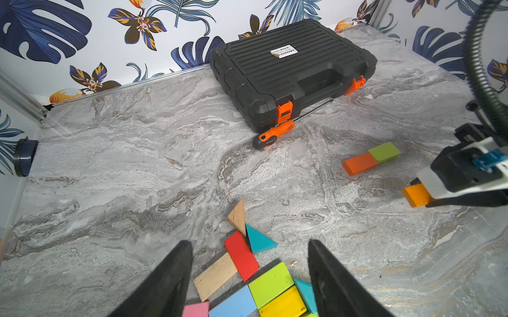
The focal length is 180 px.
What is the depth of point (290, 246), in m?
0.29
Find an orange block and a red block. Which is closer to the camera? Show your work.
Orange block: pixel (360, 163), depth ≈ 35.1 cm
Red block: pixel (244, 260), depth ≈ 27.0 cm
Compare the depths: 27.0 < 35.1
Answer: red block
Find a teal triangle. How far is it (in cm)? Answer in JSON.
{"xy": [262, 243], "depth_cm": 28.0}
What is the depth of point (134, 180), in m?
0.36
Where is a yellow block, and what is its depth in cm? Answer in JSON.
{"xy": [288, 305], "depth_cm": 24.2}
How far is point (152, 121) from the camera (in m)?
0.45
